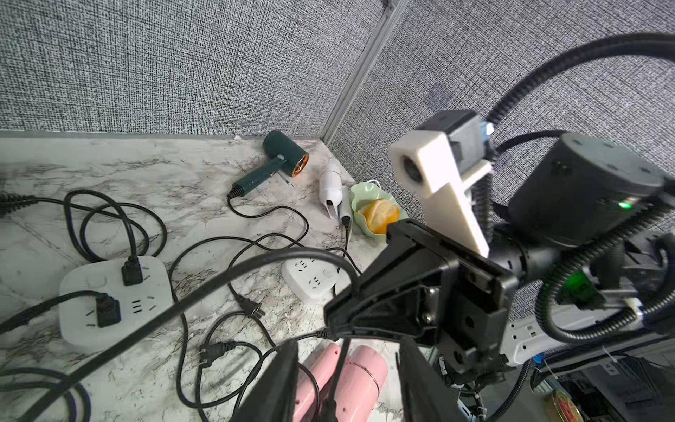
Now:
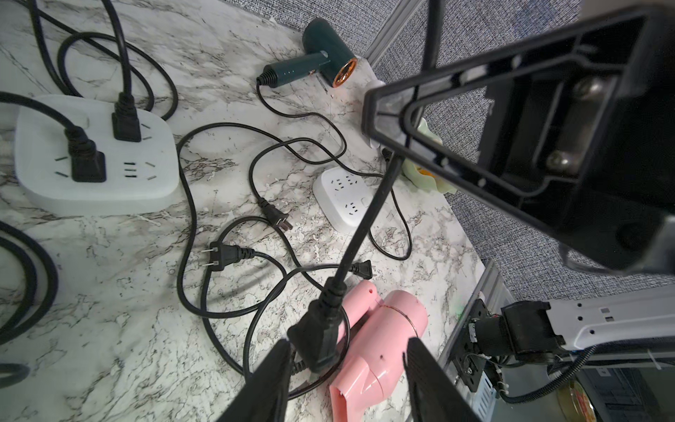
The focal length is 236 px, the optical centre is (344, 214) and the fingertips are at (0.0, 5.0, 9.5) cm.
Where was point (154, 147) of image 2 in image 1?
[152, 282]
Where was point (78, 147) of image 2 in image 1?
[103, 306]
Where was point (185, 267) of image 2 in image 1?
[181, 370]
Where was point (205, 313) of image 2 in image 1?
[199, 405]
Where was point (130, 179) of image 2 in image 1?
[137, 313]
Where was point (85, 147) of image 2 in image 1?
[108, 305]
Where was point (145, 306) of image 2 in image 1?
[153, 410]
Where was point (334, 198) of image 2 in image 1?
[299, 278]
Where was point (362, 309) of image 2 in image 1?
[329, 371]
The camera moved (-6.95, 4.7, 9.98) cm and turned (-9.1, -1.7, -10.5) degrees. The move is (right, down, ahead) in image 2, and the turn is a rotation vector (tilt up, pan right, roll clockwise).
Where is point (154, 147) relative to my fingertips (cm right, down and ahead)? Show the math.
Same point in image 1: (152, 282)
Lens distortion: small, but non-square pixels can throw off triangulation
Depth ≈ 22.5 cm
Right of the camera ≈ -18.2 cm
Down from the camera ≈ -6.1 cm
From the fingertips = (right, down, depth) - fingertips = (-18.2, -6.1, 22.5) - (0.0, 5.0, 9.5) = (-18.2, -11.1, 13.0) cm
Would closing now pinch that exact spot? no
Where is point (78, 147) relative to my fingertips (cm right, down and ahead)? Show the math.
Same point in image 1: (103, 306)
Lens distortion: small, but non-square pixels can throw off triangulation
Depth ≈ 16.7 cm
Right of the camera ≈ -18.9 cm
Down from the camera ≈ -4.5 cm
From the fingertips = (right, down, depth) - fingertips = (-18.9, -4.5, 16.7) - (0.0, 5.0, 9.5) = (-18.9, -9.5, 7.2) cm
Would closing now pinch that exact spot? no
